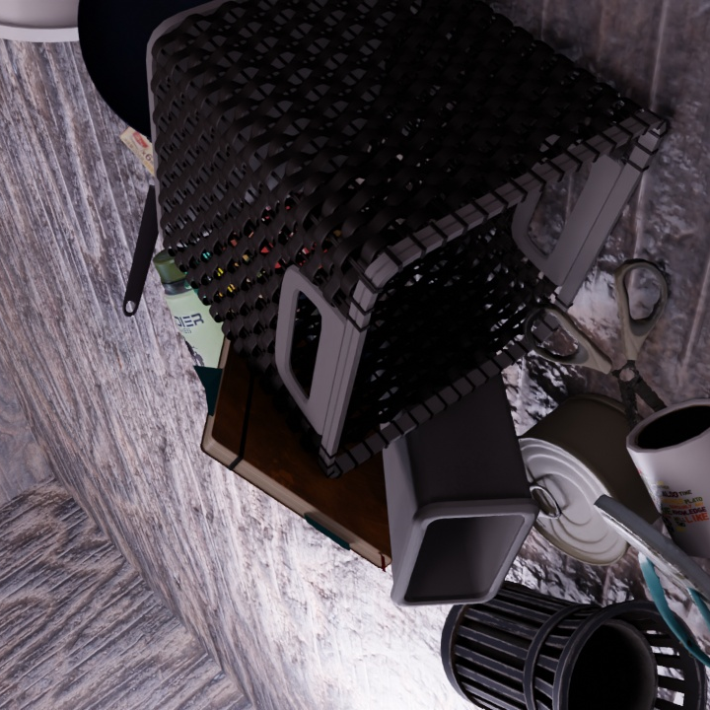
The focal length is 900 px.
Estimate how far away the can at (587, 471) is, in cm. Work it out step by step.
Opposite edges: (562, 403), (610, 564)
True span: about 14.2 cm
Apparent span = sqrt((610 - 562)^2 + (564 - 403)^2) = 168 px
Distance = focal length * true span / apparent span = 900 * 14.2 / 168 = 76.1 cm
